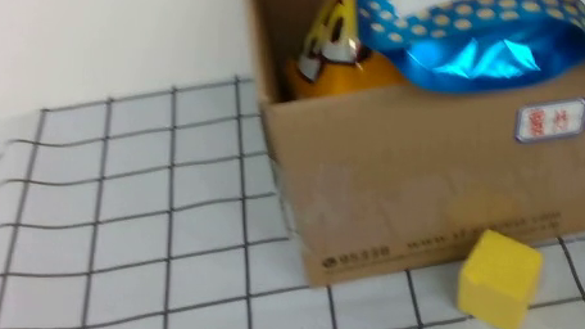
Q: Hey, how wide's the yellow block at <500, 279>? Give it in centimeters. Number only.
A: 4.3
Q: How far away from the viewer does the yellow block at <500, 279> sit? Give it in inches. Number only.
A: 16.7
